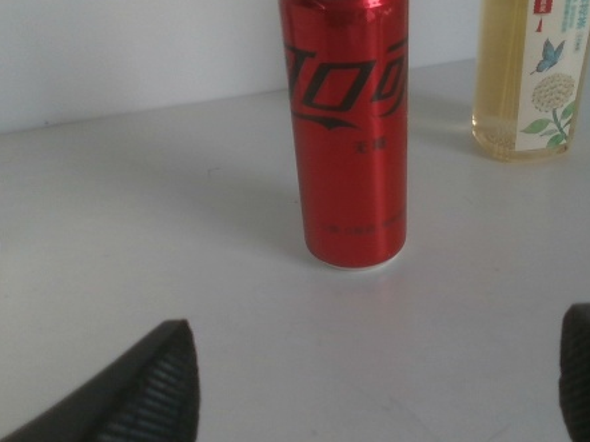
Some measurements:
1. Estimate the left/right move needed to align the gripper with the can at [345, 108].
left by 0.4 inches
